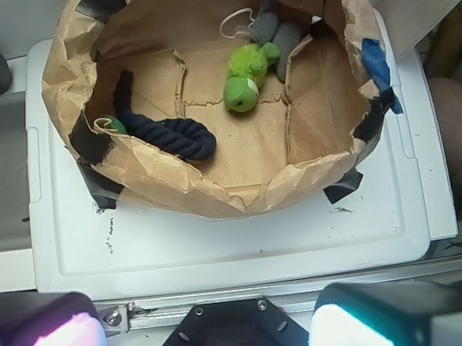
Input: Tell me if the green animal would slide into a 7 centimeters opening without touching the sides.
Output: Yes
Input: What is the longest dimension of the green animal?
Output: 6.7 centimeters
